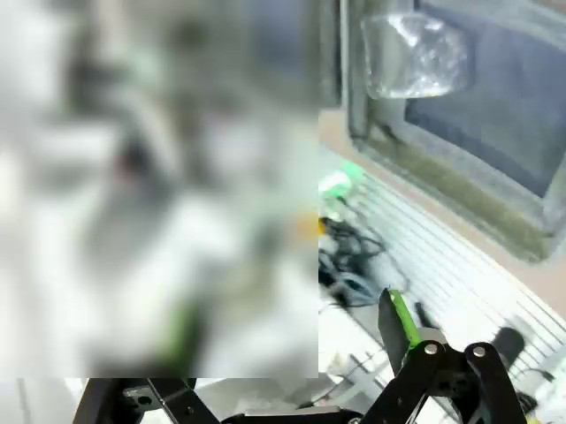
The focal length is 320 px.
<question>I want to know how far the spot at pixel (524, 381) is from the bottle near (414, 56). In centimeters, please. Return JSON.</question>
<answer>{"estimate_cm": 70.1}</answer>
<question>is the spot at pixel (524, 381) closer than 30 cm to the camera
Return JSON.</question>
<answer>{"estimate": false}</answer>
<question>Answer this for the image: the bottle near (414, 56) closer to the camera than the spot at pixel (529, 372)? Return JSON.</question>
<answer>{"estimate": true}</answer>
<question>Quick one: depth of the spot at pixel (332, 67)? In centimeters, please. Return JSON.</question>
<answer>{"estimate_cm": 39.8}</answer>
